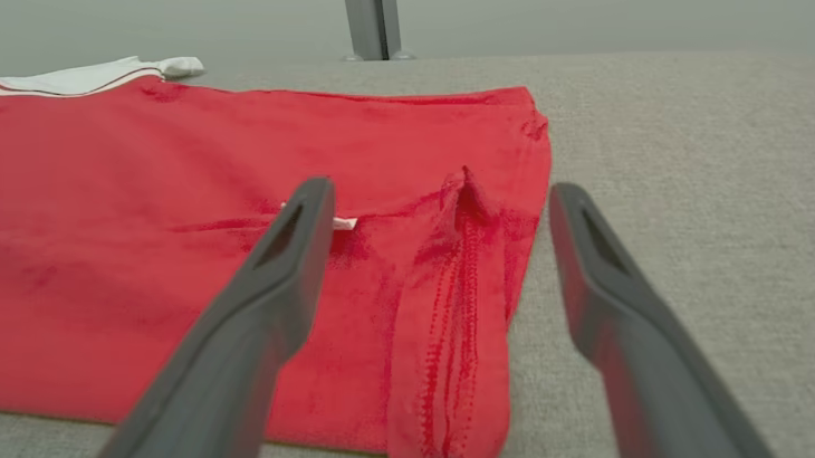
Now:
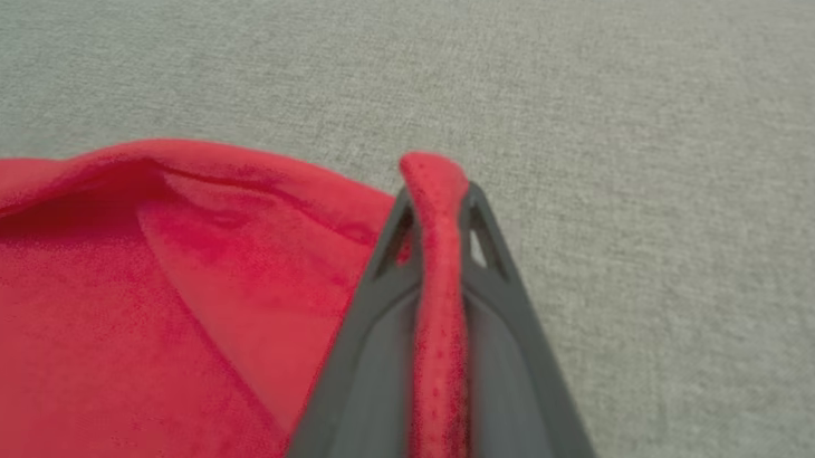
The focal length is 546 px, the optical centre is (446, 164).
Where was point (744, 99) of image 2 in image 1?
[539, 109]
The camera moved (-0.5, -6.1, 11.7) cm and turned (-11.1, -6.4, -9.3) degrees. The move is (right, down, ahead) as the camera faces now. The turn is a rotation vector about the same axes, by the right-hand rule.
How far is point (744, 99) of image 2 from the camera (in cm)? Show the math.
Same point in image 1: (539, 109)
Lens distortion: small
Corrected for the turn = (539, 109) rotated by (11.1, 6.4, 9.3) degrees = (625, 18)
Shift in x = 625 - 744 = -119 px
Pixels from centre = 625 - 446 = 179 px
Depth = (focal length * move right - pixels from centre * move ahead) / shift = (546 * (-0.5) - 179 * 11.7) / (-119) = (-273 - 2094.3) / (-119) = -2367.3 / (-119) = 19.9 cm
